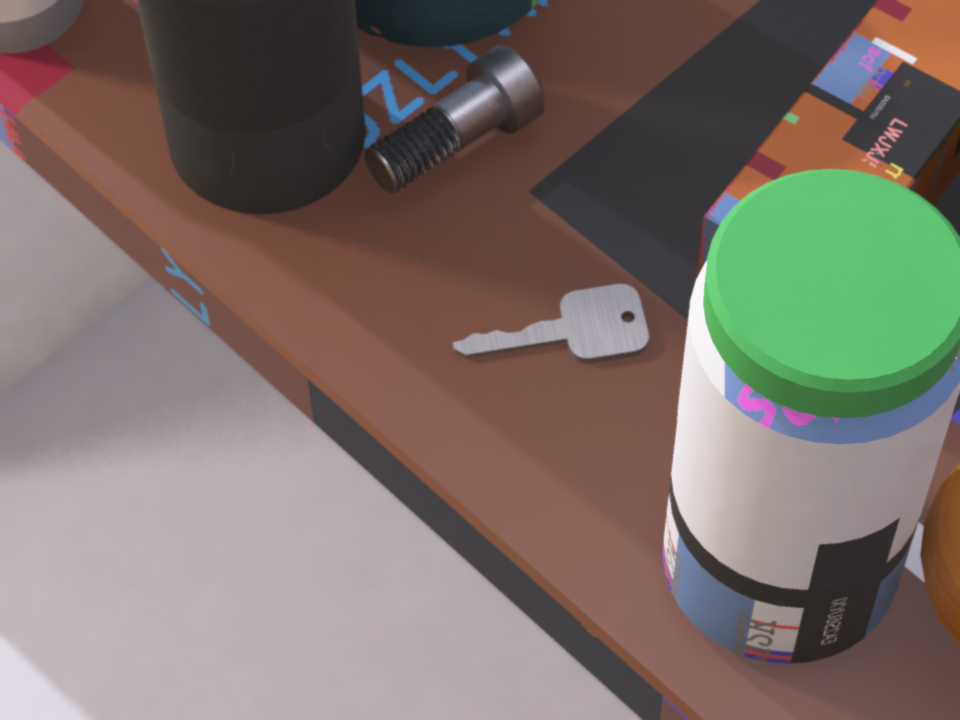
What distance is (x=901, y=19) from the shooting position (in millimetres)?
687

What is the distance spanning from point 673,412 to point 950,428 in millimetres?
77

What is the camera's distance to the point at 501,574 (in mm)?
655

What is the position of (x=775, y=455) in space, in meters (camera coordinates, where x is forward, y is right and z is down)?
(0.527, 0.066, 0.021)

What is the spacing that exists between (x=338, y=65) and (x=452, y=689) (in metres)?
0.75

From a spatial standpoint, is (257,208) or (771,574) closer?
(771,574)

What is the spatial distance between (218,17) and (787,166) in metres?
0.16

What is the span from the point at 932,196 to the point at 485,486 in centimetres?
15.9

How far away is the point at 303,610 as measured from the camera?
1387 millimetres

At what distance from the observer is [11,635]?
1381 millimetres

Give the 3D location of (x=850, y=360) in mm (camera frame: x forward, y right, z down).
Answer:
(504, 79, 0)

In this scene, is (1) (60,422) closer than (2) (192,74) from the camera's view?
No

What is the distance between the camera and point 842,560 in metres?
0.57

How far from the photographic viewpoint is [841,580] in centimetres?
57.7

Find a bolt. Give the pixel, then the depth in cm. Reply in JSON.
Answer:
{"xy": [460, 118], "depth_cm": 69.3}

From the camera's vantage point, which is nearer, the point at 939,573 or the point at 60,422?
the point at 939,573

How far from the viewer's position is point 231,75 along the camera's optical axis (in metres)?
0.64

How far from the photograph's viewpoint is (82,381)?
1.47m
